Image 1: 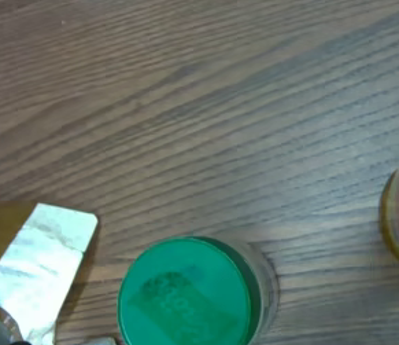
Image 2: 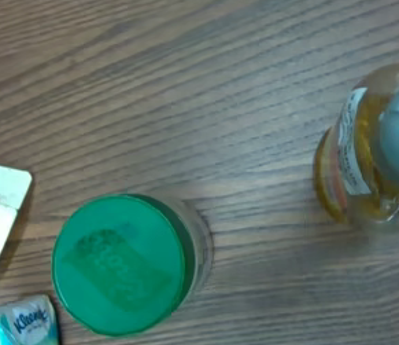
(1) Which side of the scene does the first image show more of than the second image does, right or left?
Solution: Left.
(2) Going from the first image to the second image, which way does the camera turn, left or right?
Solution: Right.
